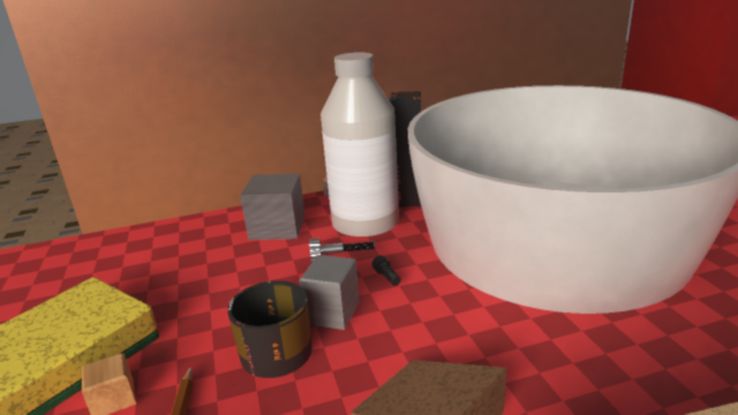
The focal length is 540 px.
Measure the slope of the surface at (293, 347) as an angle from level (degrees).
88
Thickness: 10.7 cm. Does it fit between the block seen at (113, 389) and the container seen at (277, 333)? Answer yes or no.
No
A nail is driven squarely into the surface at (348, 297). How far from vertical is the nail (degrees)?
90
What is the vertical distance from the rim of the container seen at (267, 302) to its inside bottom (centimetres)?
3.1
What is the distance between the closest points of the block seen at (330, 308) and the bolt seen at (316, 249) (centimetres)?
4.0
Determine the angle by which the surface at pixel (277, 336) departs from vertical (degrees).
1
